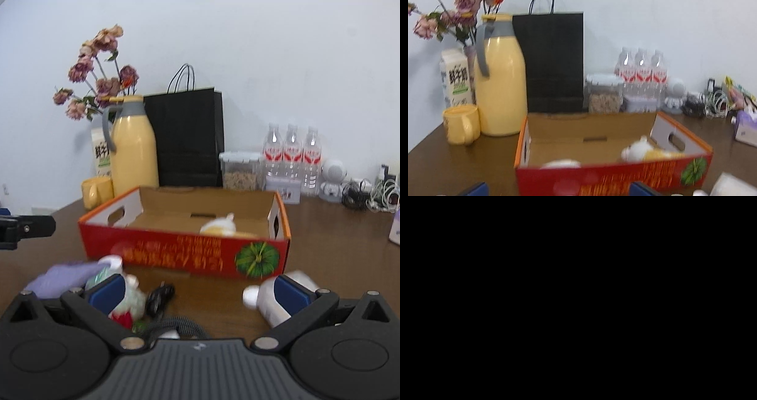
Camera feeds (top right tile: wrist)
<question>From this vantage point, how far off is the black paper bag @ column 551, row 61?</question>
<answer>Approximately 0.638 m</answer>
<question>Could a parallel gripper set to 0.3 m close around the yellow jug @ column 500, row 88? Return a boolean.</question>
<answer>True</answer>
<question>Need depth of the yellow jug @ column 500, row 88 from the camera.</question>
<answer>Approximately 0.520 m</answer>
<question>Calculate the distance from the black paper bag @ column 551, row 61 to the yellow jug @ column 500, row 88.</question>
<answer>Approximately 0.198 m</answer>
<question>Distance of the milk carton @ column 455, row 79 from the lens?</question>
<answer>Approximately 0.582 m</answer>
